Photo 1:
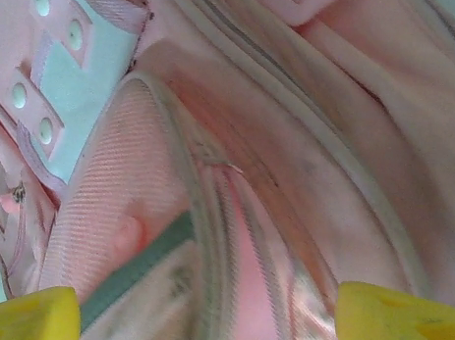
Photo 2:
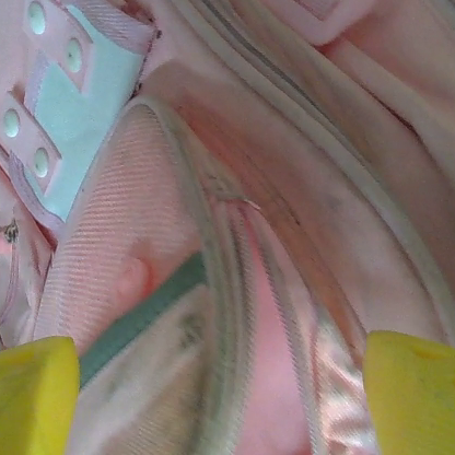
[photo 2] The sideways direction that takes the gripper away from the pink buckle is right.
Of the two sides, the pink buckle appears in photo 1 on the left.
